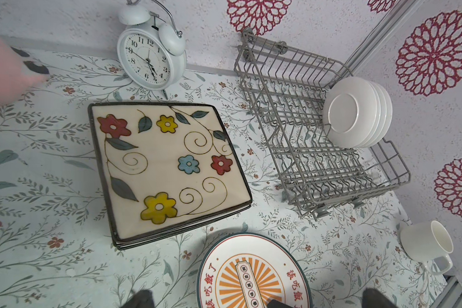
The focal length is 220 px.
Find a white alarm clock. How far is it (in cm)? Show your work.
Location: (152, 43)
Endpoints: (117, 45), (185, 40)
Size in the image = √((185 − 117)² + (45 − 40)²) = 68 px
Actual size ≈ 12.3 cm
Distance = focal length × actual size / size in the image = 220 × 12.3 / 68 = 39.8 cm
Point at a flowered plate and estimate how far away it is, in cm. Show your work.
Location: (173, 181)
Endpoints: (101, 177), (233, 150)
Size in the image = √((233 − 101)² + (177 − 150)²) = 135 px
Actual size ≈ 20.8 cm
Distance = focal length × actual size / size in the image = 220 × 20.8 / 135 = 33.9 cm
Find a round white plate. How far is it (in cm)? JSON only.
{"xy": [250, 272], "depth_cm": 37.0}
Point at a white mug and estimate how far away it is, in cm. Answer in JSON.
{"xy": [425, 238], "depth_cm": 57.1}
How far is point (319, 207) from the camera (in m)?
0.490
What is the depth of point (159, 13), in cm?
45.6
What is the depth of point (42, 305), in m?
0.255
